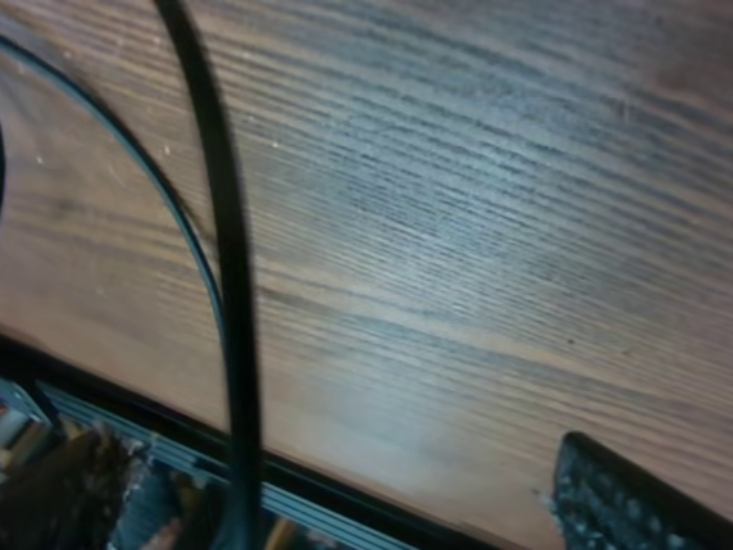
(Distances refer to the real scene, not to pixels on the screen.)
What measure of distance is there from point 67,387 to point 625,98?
380mm

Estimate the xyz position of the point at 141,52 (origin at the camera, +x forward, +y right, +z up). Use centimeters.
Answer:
(14.1, -6.6, 6.5)

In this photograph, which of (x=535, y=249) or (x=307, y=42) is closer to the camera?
(x=307, y=42)

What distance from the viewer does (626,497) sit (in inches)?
2.80

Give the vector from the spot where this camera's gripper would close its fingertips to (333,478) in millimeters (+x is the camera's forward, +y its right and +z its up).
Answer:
(236, -18, -102)

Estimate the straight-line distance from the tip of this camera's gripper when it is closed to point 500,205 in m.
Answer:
0.080

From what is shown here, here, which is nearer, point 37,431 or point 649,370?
point 649,370

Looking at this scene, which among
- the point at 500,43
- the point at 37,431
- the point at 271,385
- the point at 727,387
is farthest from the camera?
the point at 37,431

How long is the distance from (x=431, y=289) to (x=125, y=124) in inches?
4.64

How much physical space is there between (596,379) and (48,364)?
36.3 centimetres

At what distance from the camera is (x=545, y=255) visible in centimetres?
14.5

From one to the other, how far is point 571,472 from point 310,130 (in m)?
0.106

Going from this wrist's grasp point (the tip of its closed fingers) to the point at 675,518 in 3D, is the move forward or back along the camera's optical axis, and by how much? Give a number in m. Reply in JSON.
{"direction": "back", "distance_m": 0.032}

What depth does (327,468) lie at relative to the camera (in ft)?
1.056

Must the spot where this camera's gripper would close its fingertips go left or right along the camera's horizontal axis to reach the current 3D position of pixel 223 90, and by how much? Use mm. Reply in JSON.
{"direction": "left", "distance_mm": 38}

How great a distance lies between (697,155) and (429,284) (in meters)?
0.083

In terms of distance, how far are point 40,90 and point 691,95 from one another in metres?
0.192

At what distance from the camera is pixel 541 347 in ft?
0.567

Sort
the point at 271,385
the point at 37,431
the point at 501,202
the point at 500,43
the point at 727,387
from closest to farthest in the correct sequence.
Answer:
the point at 500,43, the point at 501,202, the point at 727,387, the point at 271,385, the point at 37,431

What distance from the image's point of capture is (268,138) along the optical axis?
0.148m

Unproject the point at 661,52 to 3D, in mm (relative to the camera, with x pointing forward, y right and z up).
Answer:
(100, 59, 44)

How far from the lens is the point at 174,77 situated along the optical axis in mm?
143

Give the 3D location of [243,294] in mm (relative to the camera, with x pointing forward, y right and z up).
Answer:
(212, -53, -8)

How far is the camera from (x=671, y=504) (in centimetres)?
6.6

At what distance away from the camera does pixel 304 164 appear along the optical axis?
0.150 metres

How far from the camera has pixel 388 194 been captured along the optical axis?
0.486 feet

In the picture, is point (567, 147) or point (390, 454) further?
point (390, 454)
